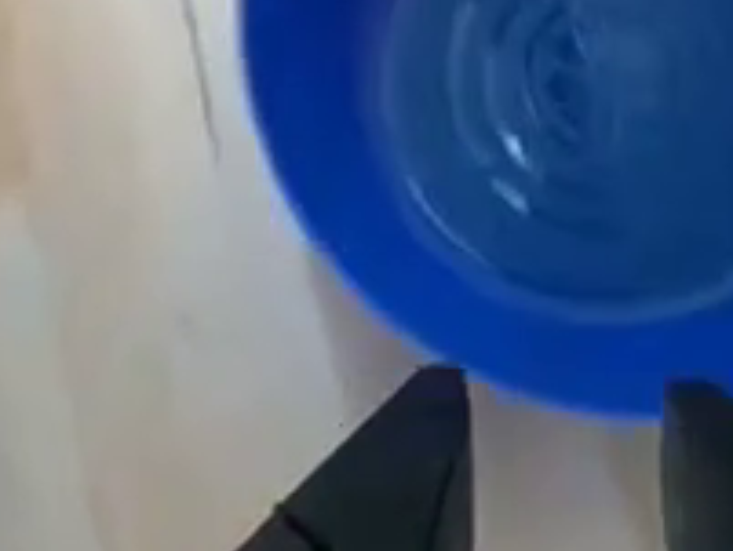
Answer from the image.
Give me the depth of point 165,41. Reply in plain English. The depth is 215 millimeters.
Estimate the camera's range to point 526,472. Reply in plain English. Around 207 millimeters.
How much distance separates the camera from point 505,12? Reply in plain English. Maybe 209 millimeters.
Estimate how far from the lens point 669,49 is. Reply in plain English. Point 669,49 sits about 207 millimeters away.
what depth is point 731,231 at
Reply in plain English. Maybe 204 millimeters.
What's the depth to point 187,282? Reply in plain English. That's 212 millimeters.
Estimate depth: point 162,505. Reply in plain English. 209 millimeters, roughly.
